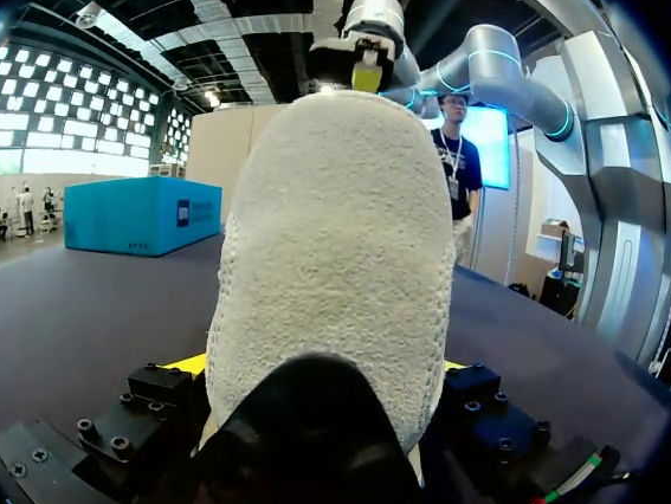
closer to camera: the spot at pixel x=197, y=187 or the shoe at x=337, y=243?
The shoe at x=337, y=243.

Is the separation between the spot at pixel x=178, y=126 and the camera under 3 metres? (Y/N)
N.

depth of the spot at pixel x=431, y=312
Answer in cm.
About 5.6 centimetres.

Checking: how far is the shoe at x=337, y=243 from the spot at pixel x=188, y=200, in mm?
About 516 millimetres.

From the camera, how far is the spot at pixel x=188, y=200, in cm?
About 45.5 centimetres.

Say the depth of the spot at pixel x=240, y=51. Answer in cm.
About 328.2 centimetres.

